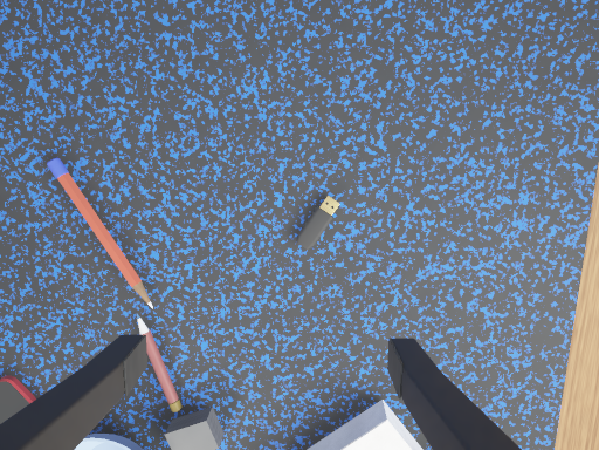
Estimate how far from the lens point 15,252 is. No need to be exact. -> ~40 centimeters
Give me the direct distance from the pen @ 159,367 to the plug @ 317,223. No need to be exact. -> ~19 centimeters
How far is the block @ 195,431 from me, looking through this camera? No need to be exact. -> ~40 centimeters
What depth does the camera see the plug @ 317,223 at? No need to be exact. -> ~37 centimeters
Calculate the distance from the block @ 195,431 to the pencil @ 97,227. No need to be exact. -> ~19 centimeters
